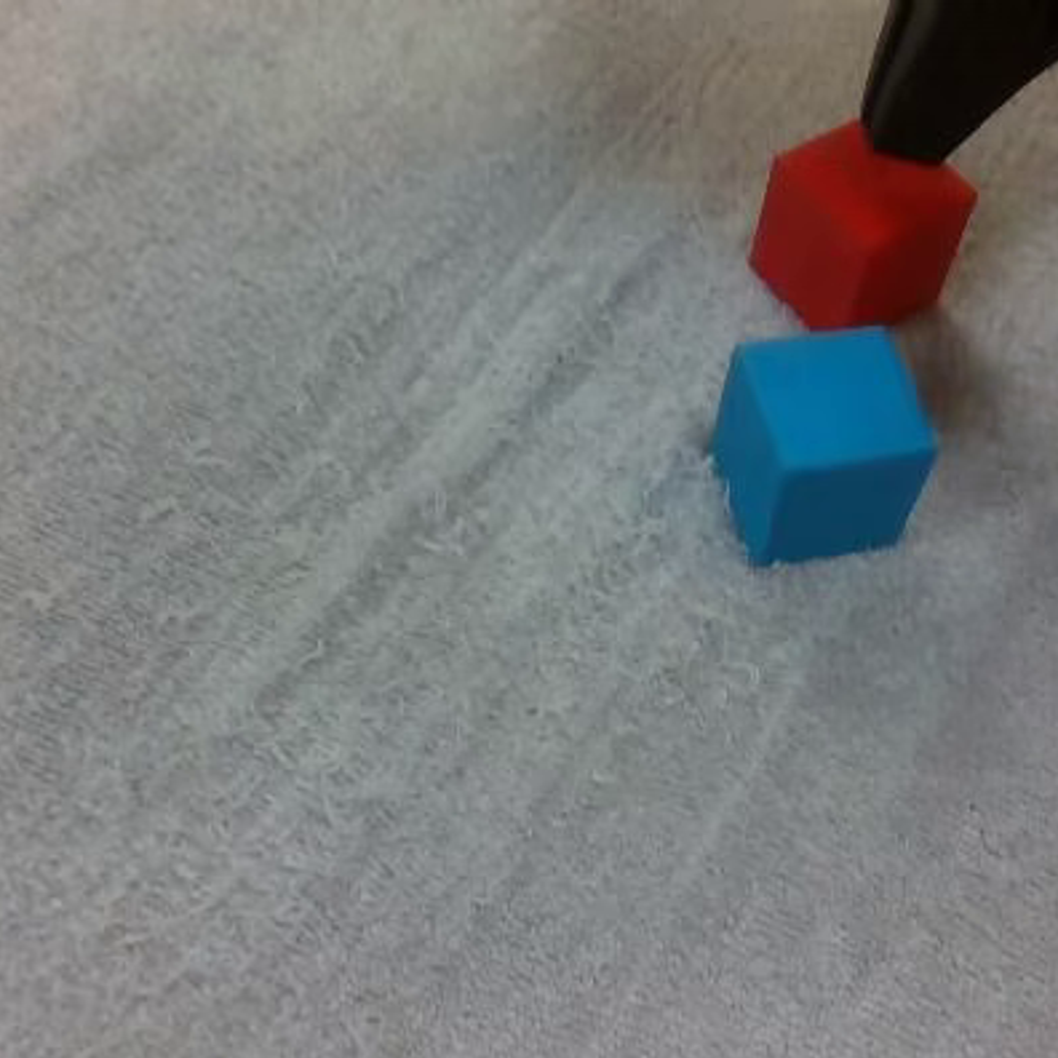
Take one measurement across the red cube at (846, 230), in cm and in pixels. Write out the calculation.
Physical span ≈ 5.4 cm
Edges: (766, 196), (947, 274)
Apparent span = sqrt((947 - 766)^2 + (274 - 196)^2) = 197 px
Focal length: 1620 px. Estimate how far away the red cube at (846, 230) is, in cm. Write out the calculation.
Depth = focal length * physical span / apparent span = 1620 * 5.4 / 197 = 44.4 cm
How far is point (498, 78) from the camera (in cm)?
48.9
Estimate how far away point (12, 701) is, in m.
0.364
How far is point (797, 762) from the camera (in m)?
0.370
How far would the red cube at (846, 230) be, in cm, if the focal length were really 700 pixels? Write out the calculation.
Depth = focal length * physical span / apparent span = 700 * 5.4 / 197 = 19.2 cm
